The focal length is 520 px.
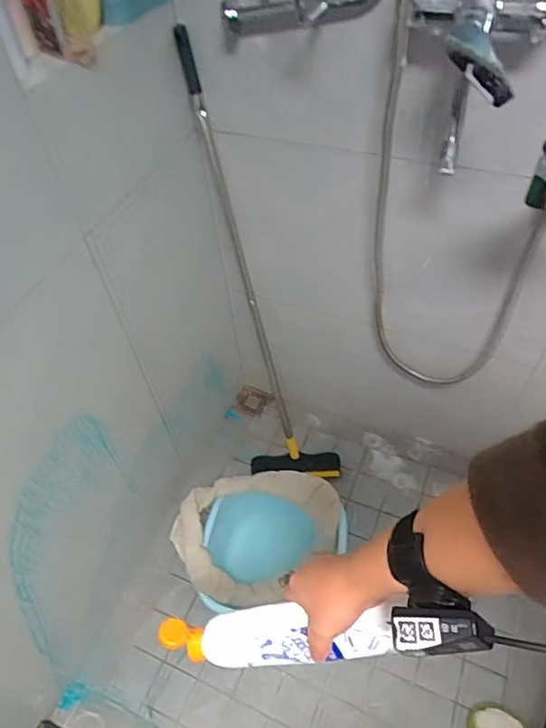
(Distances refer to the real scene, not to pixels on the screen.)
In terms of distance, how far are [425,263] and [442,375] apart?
1.047 ft

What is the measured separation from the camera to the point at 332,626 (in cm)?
46.7

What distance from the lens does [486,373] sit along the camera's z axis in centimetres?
110.1

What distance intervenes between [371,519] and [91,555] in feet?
2.104

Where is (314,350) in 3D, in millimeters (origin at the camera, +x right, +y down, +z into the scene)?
(101, -34, 1278)

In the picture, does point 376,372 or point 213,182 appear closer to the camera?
point 213,182

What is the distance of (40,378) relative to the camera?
41.94 inches

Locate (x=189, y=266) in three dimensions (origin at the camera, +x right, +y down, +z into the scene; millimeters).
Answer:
(-182, -213, 1132)

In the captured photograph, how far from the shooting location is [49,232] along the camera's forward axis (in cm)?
91.8

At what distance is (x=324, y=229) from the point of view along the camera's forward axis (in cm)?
107.4

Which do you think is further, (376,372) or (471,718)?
(376,372)

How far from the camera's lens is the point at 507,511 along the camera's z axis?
32.6 centimetres

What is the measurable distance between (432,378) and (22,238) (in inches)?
34.32

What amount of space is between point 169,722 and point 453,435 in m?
0.871

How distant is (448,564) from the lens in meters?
0.381

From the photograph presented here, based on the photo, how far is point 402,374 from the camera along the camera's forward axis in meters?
1.196

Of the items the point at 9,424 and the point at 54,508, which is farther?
the point at 9,424

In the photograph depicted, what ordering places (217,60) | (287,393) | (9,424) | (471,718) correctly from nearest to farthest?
(217,60)
(471,718)
(9,424)
(287,393)

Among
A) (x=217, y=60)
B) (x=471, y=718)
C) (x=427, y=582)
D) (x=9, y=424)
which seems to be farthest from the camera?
(x=9, y=424)

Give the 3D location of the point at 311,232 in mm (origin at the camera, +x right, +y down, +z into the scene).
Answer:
(80, -275, 1090)

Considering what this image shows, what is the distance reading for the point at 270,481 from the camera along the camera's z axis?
1180 mm

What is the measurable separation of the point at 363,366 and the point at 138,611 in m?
0.748

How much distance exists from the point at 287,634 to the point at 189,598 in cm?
75.4
